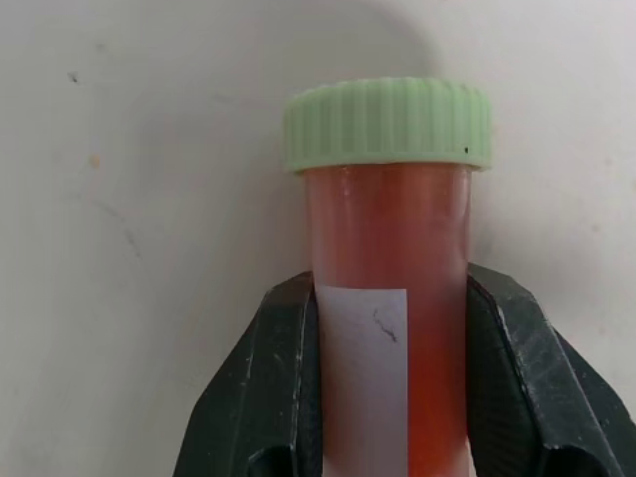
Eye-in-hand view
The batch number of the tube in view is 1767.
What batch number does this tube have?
The tube's batch number is 1767.
Estimate depth: pixel (362, 339).
3.0 inches
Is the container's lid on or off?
The lid is on, closing the top of the container.
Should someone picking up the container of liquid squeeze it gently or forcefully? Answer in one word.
Gently
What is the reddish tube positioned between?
The reddish tube is between the two black gripper fingers.
